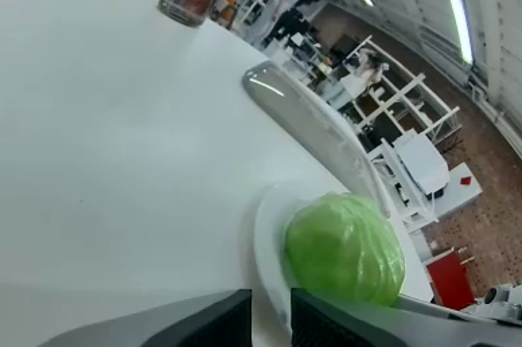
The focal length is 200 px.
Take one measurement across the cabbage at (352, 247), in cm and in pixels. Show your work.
Actual size ≈ 7.4 cm
Opposite edges: (283, 242), (403, 252)
Size in pixels = √((403 − 283)² + (252 − 242)²) = 120 px
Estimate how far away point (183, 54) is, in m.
0.206
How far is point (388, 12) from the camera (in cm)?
362.6
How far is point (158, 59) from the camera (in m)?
0.169
